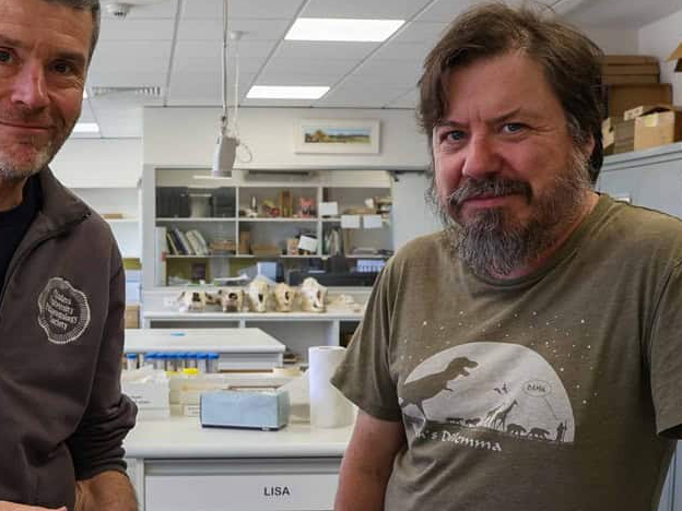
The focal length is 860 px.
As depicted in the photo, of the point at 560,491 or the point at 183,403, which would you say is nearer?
the point at 560,491

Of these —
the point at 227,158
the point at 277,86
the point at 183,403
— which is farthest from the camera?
the point at 277,86

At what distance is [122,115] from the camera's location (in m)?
9.62

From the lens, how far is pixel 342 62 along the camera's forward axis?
7.21 m

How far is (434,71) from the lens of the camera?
47.3 inches

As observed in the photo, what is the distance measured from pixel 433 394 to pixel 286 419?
1571 mm

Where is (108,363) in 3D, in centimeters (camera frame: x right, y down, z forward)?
(-37, 17, 133)

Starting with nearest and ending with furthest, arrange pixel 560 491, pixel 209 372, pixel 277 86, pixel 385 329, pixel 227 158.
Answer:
pixel 560 491 < pixel 385 329 < pixel 209 372 < pixel 227 158 < pixel 277 86

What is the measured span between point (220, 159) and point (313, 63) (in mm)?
3207

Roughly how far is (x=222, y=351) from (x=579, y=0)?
10.7ft

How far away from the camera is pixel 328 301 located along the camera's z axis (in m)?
6.57

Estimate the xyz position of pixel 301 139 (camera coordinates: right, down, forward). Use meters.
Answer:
(-0.44, -1.26, 9.43)

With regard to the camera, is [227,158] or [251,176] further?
[251,176]

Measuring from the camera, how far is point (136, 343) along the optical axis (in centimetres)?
445

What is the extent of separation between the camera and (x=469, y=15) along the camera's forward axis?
3.94 feet

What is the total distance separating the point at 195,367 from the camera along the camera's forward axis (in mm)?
3845

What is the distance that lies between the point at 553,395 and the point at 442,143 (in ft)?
1.22

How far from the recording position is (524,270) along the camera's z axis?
118 cm

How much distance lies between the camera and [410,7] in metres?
5.70

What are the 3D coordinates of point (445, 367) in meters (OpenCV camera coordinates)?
(0.14, 0.15, 1.19)

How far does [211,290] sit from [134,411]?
17.1ft

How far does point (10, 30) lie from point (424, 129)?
58cm

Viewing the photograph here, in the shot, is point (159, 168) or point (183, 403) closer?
point (183, 403)
